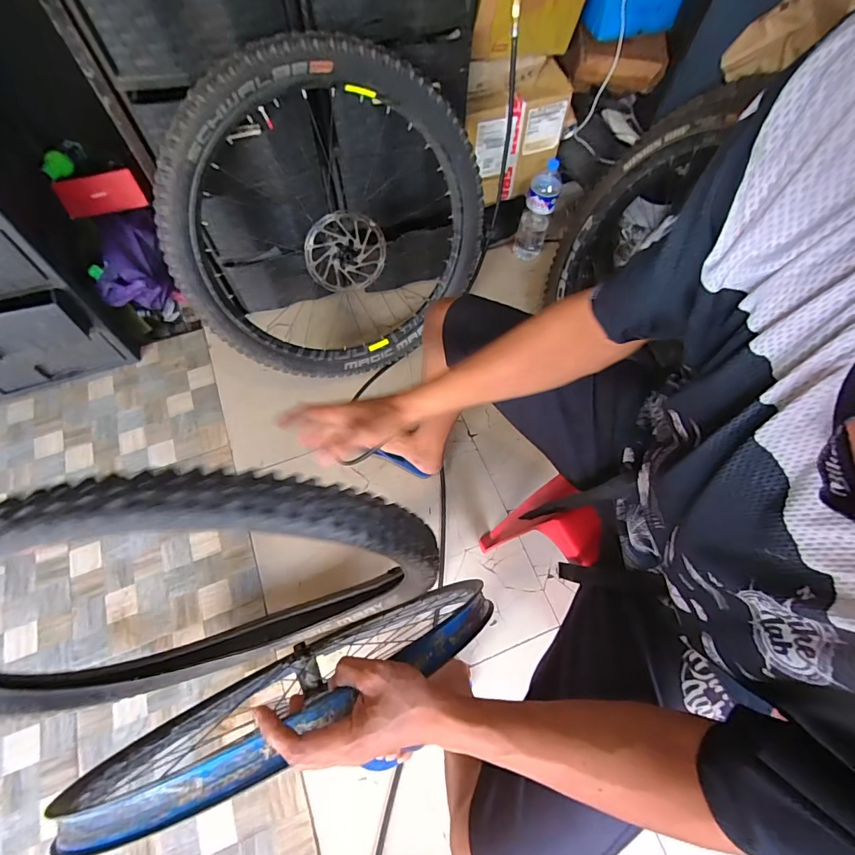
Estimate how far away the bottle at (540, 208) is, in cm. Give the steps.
Edge pixels: (555, 157), (521, 259)
Actual size: about 32.3 cm
Apparent size = sqrt((555 - 521)^2 + (259 - 157)^2) = 108 px
Focal length: about 420 px
Distance from the camera = focal length * actual size / apparent size = 420 * 32.3 / 108 = 125.6 cm
